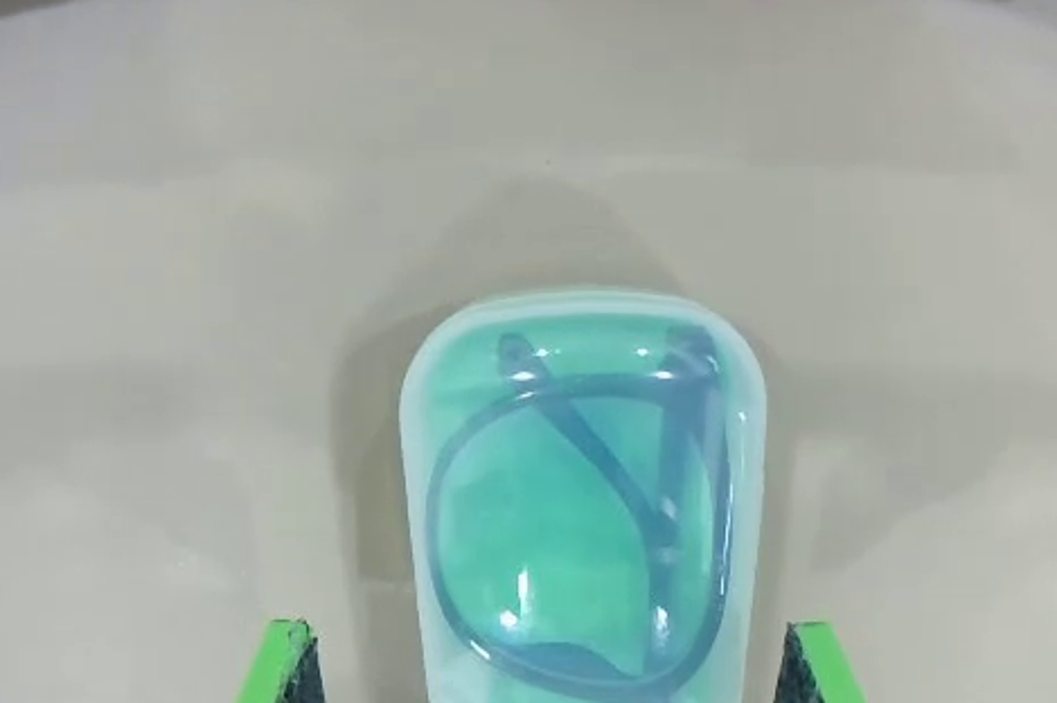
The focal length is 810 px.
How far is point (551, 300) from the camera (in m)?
0.144
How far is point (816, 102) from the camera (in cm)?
13.6
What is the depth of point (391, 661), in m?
0.171
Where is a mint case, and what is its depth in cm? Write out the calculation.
Location: (587, 566)
Edge pixels: (420, 610), (751, 610)
Size in pixels = 751 - 420 = 331 px
Real size ≈ 6.0 cm
Depth = focal length · real size / size in pixels = 810 · 6.0 / 331 = 14.7 cm
